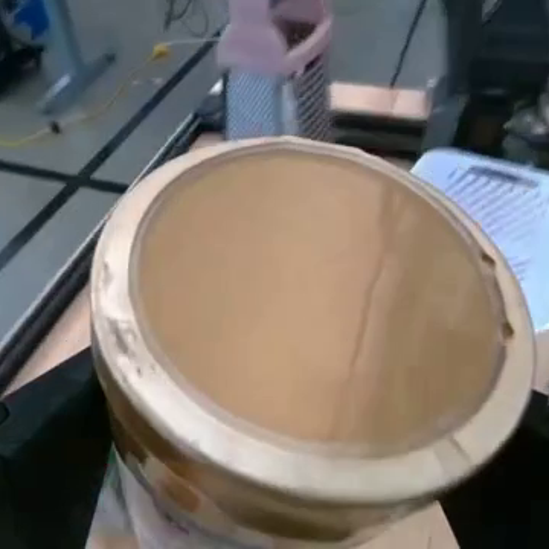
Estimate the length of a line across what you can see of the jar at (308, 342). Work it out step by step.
Physical span ~ 5.4 cm
Edge pixels: (93, 342), (532, 342)
Apparent span = 532 - 93 = 439 px
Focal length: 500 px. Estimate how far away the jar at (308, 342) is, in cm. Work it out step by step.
Depth = focal length * physical span / apparent span = 500 * 5.4 / 439 = 6.2 cm
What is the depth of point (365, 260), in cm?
7.3
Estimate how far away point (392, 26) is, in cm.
289.5
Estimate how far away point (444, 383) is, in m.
0.06
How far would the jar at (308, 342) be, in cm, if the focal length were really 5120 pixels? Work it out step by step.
Depth = focal length * physical span / apparent span = 5120 * 5.4 / 439 = 63.0 cm
